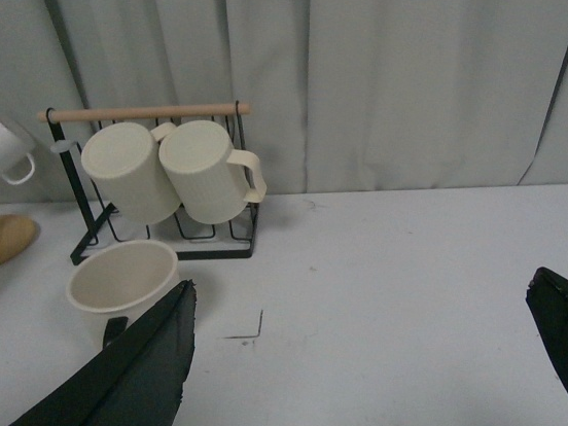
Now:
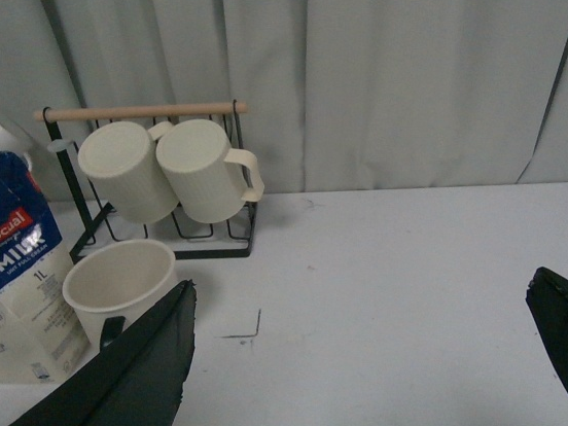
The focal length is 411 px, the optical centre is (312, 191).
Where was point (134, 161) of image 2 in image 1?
[137, 161]
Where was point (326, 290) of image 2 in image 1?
[328, 291]
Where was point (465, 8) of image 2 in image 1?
[467, 10]
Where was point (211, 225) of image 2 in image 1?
[213, 226]
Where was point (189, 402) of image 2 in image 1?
[190, 403]
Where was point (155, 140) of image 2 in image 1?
[158, 141]
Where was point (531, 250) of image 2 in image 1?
[533, 251]
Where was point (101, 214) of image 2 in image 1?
[103, 215]
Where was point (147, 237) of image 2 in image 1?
[149, 237]
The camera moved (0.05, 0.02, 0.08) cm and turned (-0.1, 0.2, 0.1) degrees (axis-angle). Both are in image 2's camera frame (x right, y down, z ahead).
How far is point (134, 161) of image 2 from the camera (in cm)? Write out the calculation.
Same point in image 1: (137, 161)
Lens distortion: small
Without the rotation = (137, 161) rotated by (0.1, -0.2, -0.1) degrees = (135, 161)
Parallax in x = 135 − 134 = 1 px, too small to triangulate
Depth ≈ 40.7 cm
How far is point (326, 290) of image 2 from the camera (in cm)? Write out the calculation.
Same point in image 1: (328, 291)
Lens distortion: small
Without the rotation = (328, 291) rotated by (0.1, -0.2, -0.1) degrees = (327, 290)
Parallax in x = 327 − 326 = 1 px, too small to triangulate
Depth ≈ 45.9 cm
